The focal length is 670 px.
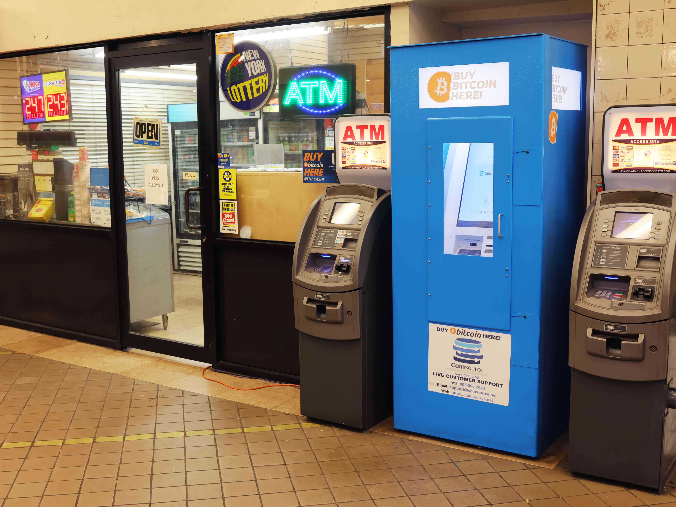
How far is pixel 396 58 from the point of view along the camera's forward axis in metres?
3.70

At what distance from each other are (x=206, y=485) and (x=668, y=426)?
2273 millimetres

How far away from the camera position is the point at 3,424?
4.16m

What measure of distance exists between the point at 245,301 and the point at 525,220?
2.33 meters

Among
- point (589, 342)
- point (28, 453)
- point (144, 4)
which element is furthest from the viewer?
point (144, 4)

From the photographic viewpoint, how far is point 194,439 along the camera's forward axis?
12.8ft

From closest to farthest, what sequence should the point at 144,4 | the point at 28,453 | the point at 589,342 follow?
the point at 589,342 → the point at 28,453 → the point at 144,4

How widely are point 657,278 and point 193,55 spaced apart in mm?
3544

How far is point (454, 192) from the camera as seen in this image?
357 centimetres

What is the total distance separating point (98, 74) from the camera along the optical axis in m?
5.64

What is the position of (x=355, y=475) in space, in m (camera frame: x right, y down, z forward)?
(0.09, 1.13, 3.43)

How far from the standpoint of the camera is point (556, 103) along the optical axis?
3445 mm

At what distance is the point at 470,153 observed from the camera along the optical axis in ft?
11.5

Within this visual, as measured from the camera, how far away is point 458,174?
3547 mm

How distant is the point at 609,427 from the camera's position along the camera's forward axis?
10.6 ft

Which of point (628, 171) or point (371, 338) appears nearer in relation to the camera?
point (628, 171)

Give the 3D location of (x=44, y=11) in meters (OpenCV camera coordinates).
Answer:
(-2.54, -2.09, 5.80)

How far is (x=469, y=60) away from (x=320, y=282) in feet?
4.76

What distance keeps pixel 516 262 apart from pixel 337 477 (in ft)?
4.69

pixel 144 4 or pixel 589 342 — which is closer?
pixel 589 342

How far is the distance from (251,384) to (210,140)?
1.80m

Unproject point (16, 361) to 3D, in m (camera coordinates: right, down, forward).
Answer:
(-2.59, 0.87, 5.41)

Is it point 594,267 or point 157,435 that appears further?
point 157,435
